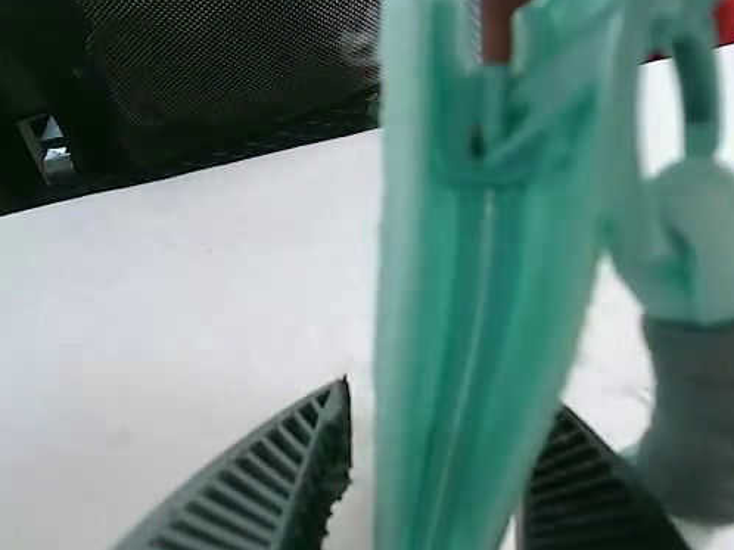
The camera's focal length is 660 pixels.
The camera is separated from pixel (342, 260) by 14 in.
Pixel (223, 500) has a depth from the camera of 4 in.
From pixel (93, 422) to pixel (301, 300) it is 4 in.
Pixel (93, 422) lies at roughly 12 in from the camera.
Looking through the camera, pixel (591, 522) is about 3 in away.
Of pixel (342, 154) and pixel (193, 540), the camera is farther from pixel (342, 154).
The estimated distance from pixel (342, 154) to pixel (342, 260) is 4 in.
